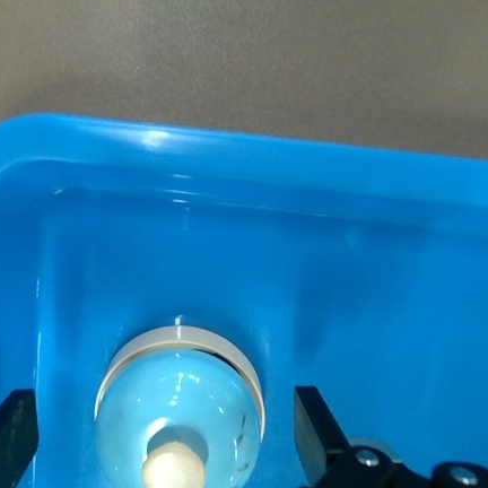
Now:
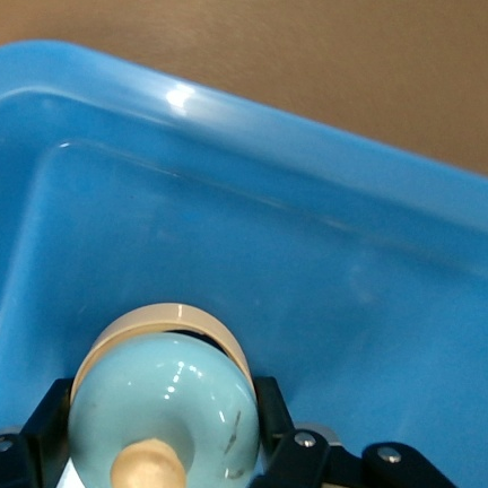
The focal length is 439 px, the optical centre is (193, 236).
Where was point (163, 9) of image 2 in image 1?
[122, 52]
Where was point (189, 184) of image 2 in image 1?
[179, 205]
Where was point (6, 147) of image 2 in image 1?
[11, 211]
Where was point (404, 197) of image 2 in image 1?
[370, 184]
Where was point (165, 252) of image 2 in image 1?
[171, 269]
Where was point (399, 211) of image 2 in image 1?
[369, 196]
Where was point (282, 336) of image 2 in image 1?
[291, 321]
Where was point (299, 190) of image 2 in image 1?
[278, 193]
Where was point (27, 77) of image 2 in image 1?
[18, 150]
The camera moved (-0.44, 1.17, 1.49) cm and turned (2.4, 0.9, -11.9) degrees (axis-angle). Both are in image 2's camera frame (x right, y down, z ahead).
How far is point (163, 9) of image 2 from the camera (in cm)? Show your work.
Same point in image 1: (122, 52)
Lens distortion: small
Corrected for the turn = (122, 52) rotated by (-2.4, -0.9, 11.9) degrees = (153, 62)
Parallax in y = 62 - 9 = 53 px
Pixels from centre = 62 - 236 = -174 px
Depth = (focal length * move down - pixels from centre * move ahead) / parallax = (439 * 1.17 - (-174) * 1.49) / 53 = (513.63 - (-259.26)) / 53 = 772.89 / 53 = 14.6 cm
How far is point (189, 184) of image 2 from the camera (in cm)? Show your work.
Same point in image 1: (179, 205)
Lens distortion: small
Corrected for the turn = (179, 205) rotated by (-2.4, -0.9, 11.9) degrees = (177, 220)
Parallax in y = 220 - 184 = 36 px
Pixels from centre = 220 - 236 = -16 px
Depth = (focal length * move down - pixels from centre * move ahead) / parallax = (439 * 1.17 - (-16) * 1.49) / 36 = (513.63 - (-23.84)) / 36 = 537.47 / 36 = 14.9 cm
